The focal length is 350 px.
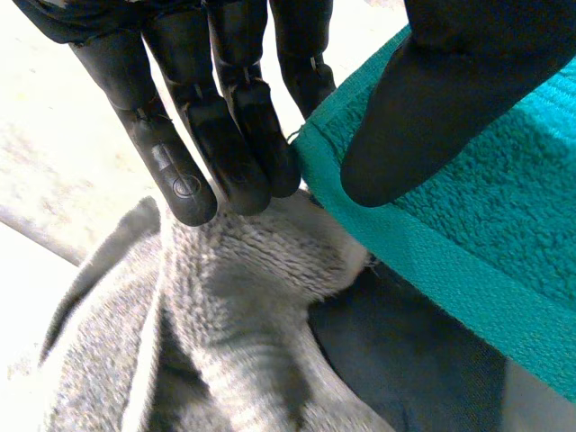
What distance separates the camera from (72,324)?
19.5cm

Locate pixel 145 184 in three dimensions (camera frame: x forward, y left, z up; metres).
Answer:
(0.534, 0.218, 0.052)

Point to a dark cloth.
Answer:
(406, 359)

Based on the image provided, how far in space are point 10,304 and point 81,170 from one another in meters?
0.200

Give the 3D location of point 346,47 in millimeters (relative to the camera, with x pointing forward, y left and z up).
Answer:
(523, -86, 256)

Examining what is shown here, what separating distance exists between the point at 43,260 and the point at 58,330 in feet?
1.194

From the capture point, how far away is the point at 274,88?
523 mm

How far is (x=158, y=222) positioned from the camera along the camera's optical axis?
219 millimetres

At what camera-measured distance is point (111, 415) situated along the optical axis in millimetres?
136

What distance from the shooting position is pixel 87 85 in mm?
488

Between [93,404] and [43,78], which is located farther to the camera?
[43,78]

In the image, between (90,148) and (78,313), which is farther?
(90,148)

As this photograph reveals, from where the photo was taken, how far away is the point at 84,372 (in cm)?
15.5

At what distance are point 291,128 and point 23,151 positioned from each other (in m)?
0.386

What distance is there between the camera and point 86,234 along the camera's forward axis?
0.542 meters

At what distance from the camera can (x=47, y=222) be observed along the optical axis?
52.9 centimetres

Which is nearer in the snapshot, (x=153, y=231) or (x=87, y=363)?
(x=87, y=363)

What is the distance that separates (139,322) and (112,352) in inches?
0.70
